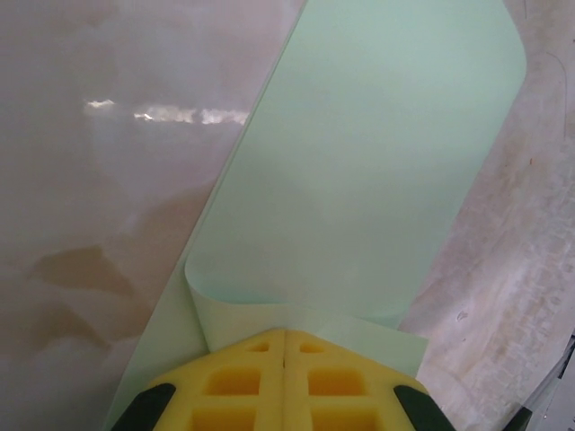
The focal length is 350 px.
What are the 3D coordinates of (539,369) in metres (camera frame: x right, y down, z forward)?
(0.305, 0.179, 0.414)

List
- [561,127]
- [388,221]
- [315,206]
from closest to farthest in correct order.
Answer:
[315,206] → [388,221] → [561,127]

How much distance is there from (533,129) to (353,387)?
15.3cm

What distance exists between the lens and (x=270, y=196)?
0.248 feet

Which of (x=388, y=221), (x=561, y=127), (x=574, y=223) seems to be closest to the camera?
(x=388, y=221)

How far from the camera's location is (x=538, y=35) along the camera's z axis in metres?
0.133

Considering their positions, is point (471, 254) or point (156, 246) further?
point (471, 254)

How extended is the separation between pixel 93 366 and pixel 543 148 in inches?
8.25

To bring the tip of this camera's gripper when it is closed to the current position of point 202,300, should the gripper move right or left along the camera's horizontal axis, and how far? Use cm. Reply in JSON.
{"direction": "left", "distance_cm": 1.7}

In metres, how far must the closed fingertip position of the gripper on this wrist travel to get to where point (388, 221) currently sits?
0.048

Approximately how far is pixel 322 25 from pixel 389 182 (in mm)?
48

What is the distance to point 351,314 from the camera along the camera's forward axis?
109 millimetres

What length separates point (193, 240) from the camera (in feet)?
0.222

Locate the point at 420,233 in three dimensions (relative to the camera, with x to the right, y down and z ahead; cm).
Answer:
(4.8, 0.5, 12.2)

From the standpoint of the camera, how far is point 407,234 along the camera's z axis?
117 mm

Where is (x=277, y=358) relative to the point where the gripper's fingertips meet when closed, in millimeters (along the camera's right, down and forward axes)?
(-2, -5, -20)

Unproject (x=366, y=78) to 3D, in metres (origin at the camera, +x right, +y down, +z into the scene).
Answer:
(0.020, -0.033, 0.082)

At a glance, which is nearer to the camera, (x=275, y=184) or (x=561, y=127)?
(x=275, y=184)

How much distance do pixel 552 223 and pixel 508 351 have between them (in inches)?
4.35

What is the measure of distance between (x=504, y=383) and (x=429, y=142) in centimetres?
30.1

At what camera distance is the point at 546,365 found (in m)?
0.439

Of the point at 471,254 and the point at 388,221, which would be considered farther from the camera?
the point at 471,254

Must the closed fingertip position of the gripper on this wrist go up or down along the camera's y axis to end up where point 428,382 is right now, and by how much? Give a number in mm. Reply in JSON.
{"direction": "down", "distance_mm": 50}

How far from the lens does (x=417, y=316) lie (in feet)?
0.472

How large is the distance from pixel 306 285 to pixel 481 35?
3.66 inches

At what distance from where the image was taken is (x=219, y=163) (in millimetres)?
66

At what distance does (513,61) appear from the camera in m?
0.126
